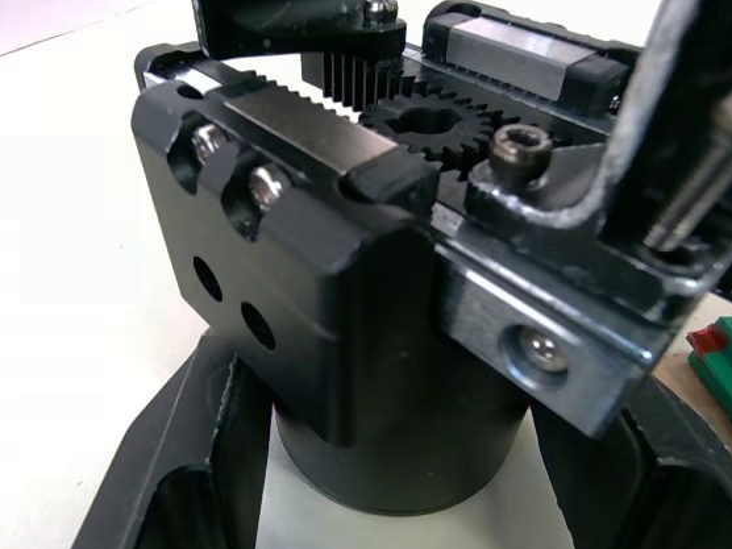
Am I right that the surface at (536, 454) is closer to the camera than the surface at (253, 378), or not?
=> no
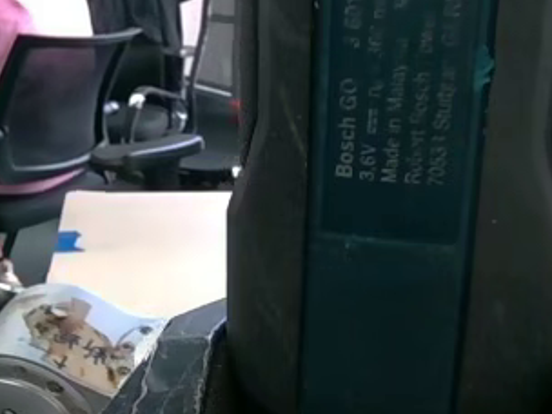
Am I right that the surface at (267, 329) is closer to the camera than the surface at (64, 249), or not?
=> yes
